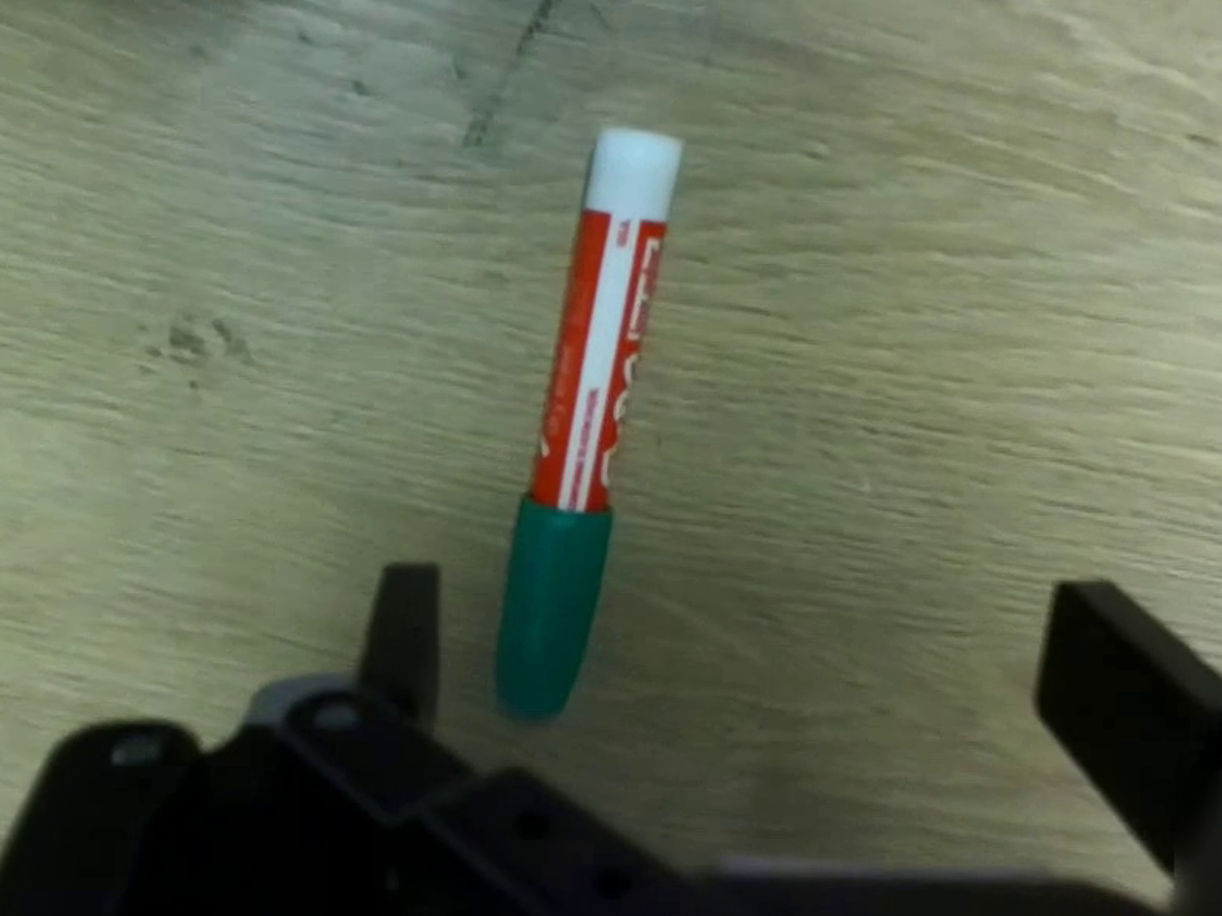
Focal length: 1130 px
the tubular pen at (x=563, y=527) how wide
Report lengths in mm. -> 17 mm.
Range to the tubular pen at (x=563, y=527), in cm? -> 25.2 cm.
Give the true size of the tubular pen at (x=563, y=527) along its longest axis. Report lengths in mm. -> 133 mm.
